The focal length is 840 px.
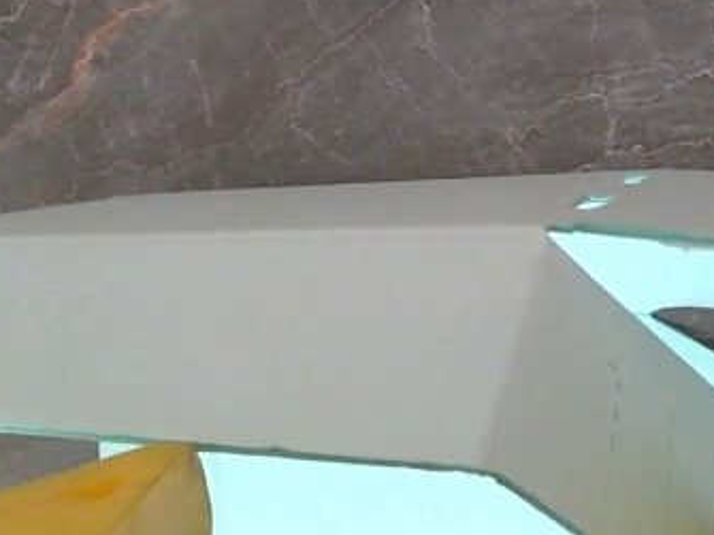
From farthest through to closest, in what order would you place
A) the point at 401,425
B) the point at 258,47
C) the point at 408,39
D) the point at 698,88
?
the point at 258,47
the point at 408,39
the point at 698,88
the point at 401,425

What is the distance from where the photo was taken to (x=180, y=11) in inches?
10.63

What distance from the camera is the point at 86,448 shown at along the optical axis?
31.1 cm

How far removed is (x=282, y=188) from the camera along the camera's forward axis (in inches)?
10.13

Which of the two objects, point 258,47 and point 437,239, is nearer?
point 437,239

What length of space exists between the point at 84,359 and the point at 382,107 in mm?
147

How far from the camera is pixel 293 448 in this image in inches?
3.58

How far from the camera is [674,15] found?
0.657 feet

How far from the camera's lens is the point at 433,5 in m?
0.23

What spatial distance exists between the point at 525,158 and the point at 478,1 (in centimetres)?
4.6

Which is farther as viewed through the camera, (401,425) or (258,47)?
(258,47)

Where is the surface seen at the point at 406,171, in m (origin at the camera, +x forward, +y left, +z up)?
(0.241, -0.014, 0.028)

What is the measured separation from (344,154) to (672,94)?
0.317 ft

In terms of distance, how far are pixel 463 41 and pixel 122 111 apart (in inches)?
4.84

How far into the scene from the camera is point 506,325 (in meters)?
0.09

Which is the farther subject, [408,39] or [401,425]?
[408,39]

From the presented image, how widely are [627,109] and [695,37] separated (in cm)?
2.5

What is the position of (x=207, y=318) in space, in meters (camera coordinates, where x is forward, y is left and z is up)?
(0.108, 0.018, -0.006)

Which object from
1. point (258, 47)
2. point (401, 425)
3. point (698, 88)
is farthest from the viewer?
point (258, 47)

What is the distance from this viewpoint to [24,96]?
1.001 feet

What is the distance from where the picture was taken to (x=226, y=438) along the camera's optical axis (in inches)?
3.76

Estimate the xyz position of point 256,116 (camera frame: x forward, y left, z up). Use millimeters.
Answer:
(262, 31, 47)

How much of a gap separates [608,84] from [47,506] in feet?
0.57
